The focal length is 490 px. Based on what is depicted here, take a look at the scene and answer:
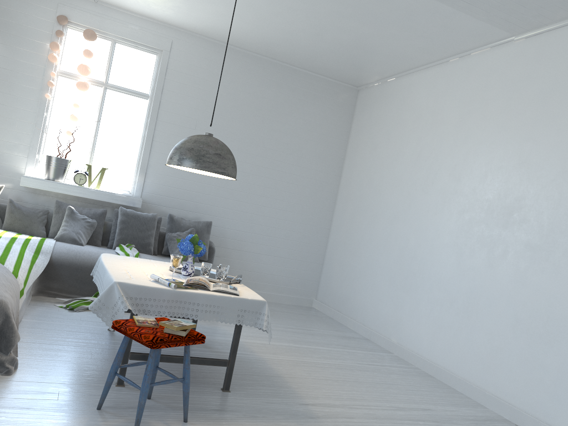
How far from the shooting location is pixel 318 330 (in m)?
6.42

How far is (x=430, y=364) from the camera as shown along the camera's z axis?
5.36m

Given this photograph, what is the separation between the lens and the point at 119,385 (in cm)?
337

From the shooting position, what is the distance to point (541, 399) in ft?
13.5

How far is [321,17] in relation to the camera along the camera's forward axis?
561 cm

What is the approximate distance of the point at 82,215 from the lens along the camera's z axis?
6154 millimetres

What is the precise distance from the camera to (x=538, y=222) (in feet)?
14.6

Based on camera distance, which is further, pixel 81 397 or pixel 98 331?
pixel 98 331

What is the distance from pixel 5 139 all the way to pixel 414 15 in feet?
16.9

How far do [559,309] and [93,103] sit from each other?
6.01 meters

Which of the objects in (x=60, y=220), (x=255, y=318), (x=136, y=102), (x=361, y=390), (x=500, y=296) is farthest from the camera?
(x=136, y=102)

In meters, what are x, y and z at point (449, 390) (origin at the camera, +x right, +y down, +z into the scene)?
(1.64, 1.68, 4.90)

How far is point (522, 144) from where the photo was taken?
15.7ft

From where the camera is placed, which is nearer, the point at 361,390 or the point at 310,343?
the point at 361,390

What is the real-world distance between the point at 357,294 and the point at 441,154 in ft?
7.56

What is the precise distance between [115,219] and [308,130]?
326 centimetres

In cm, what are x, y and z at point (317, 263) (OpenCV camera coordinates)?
(54, 69, 809)

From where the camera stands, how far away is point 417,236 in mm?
6008

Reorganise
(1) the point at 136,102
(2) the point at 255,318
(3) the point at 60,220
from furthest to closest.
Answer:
(1) the point at 136,102, (3) the point at 60,220, (2) the point at 255,318

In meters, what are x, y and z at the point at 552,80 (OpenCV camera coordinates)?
(2.52, -1.32, 4.60)

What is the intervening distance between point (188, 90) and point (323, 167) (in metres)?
2.43

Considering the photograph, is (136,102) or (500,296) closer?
(500,296)

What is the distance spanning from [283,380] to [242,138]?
4.22 meters
